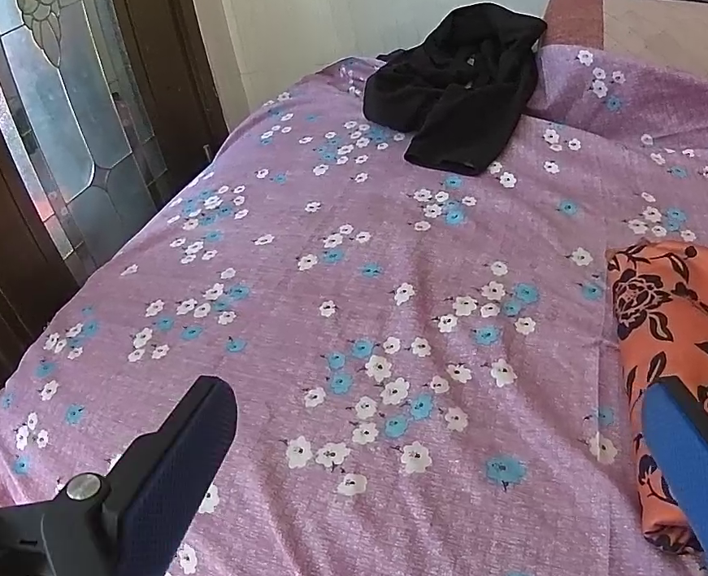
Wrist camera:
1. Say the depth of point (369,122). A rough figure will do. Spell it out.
seven hundred seventy-four millimetres
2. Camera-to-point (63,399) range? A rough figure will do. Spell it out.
four hundred fifty millimetres
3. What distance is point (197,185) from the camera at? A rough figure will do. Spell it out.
seven hundred fifty-nine millimetres
